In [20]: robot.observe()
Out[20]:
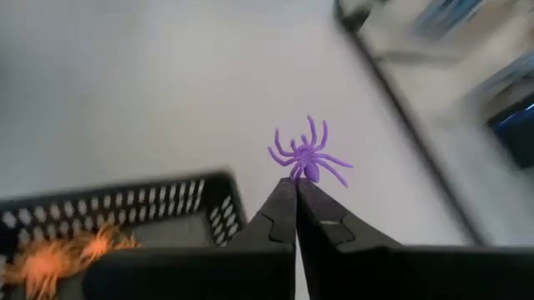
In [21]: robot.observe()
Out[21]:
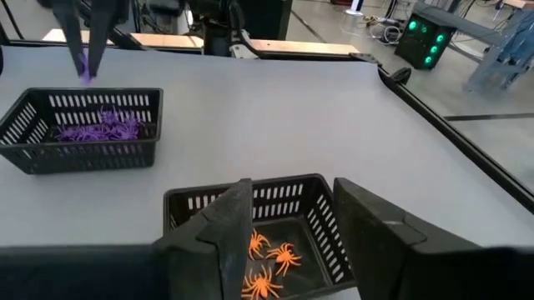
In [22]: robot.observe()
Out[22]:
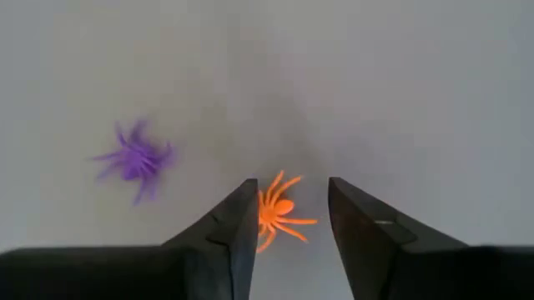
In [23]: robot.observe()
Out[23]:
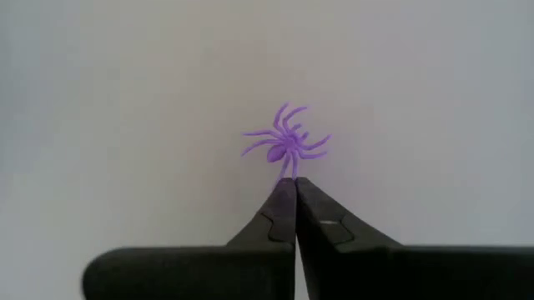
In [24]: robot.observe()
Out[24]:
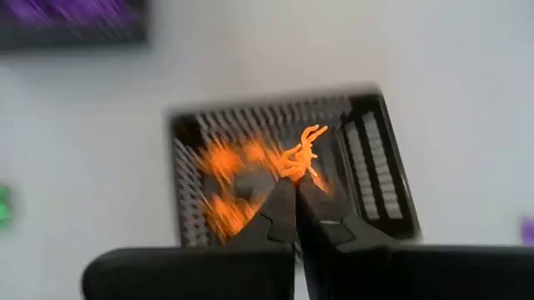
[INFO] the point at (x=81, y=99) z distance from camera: 21.6 cm
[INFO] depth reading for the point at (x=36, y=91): 21.3 cm
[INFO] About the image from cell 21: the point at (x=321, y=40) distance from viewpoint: 308.2 cm
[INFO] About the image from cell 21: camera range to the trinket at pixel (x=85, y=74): 24.1 cm
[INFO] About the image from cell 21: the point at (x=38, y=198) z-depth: 26.9 cm
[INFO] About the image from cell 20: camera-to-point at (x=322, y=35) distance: 43.0 cm
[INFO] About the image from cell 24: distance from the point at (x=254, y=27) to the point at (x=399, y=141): 16.8 cm
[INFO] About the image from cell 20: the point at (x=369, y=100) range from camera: 39.6 cm
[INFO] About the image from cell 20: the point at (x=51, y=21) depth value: 26.1 cm
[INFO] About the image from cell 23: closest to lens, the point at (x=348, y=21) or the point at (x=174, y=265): the point at (x=174, y=265)
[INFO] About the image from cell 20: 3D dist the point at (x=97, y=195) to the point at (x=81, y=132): 8.9 cm
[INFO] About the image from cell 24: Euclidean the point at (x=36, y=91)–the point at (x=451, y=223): 36.1 cm
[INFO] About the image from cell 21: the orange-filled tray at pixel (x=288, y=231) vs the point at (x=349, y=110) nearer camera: the orange-filled tray at pixel (x=288, y=231)
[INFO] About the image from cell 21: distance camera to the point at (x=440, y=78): 279.3 cm
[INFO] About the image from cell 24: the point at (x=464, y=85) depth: 26.5 cm
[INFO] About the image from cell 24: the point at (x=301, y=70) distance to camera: 24.6 cm
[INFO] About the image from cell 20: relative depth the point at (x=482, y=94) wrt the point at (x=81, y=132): 226.6 cm
